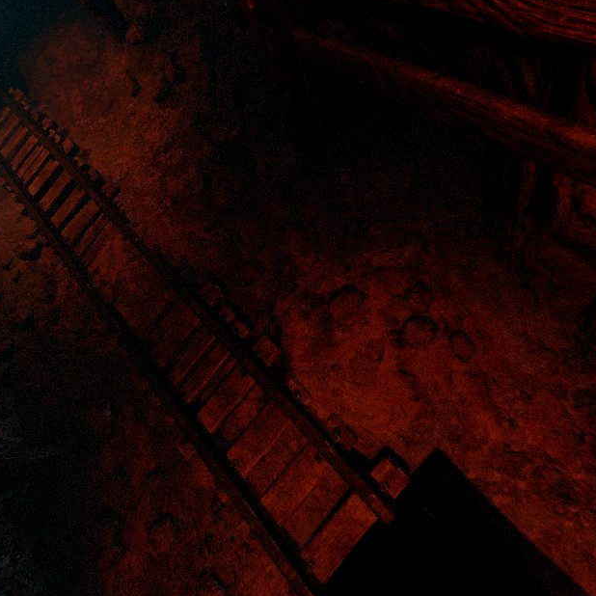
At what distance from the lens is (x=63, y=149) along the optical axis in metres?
4.05

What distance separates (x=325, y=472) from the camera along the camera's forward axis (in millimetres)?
2122

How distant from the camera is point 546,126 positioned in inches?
51.8

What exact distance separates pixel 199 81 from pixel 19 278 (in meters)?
3.36

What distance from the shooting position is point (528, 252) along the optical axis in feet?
6.39

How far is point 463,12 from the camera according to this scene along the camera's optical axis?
1182 mm

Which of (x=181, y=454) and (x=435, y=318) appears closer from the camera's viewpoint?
(x=435, y=318)

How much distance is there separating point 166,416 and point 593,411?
304 centimetres

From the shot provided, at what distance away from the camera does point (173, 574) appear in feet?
7.92

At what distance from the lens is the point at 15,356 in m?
3.74

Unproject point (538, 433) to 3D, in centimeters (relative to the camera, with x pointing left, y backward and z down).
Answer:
(-149, -193, 84)

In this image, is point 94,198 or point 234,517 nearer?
point 234,517

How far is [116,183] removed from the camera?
3709mm

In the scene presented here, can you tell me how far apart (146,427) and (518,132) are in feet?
11.6

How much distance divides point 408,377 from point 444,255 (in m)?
0.94

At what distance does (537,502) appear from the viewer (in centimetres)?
177

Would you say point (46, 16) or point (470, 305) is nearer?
point (470, 305)

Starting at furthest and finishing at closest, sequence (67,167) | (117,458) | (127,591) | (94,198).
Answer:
(67,167), (94,198), (117,458), (127,591)

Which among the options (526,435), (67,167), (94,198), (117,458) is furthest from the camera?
(67,167)

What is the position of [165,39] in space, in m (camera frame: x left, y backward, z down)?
(1.80, -4.18, -3.53)

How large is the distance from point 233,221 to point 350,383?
6.27ft

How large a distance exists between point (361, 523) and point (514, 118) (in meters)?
2.39

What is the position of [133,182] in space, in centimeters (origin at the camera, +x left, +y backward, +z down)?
(189, -354, -133)
